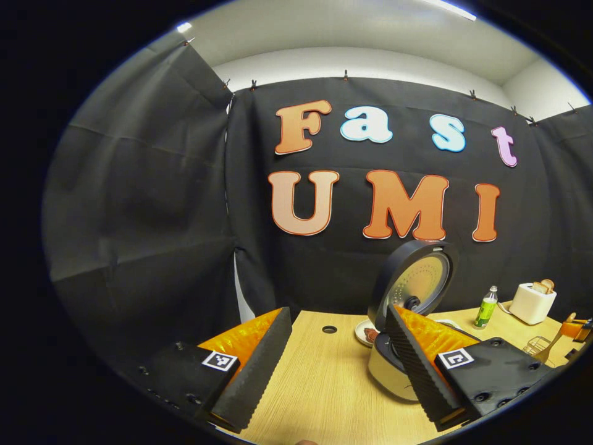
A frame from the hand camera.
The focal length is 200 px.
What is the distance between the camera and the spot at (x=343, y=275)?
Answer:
About 826 mm.
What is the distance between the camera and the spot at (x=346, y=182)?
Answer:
About 781 mm.
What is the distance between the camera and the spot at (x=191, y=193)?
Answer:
About 733 mm.
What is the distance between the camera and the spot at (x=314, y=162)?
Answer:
About 826 mm.
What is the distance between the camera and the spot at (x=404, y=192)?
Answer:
About 706 mm.
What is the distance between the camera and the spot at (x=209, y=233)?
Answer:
About 833 mm.
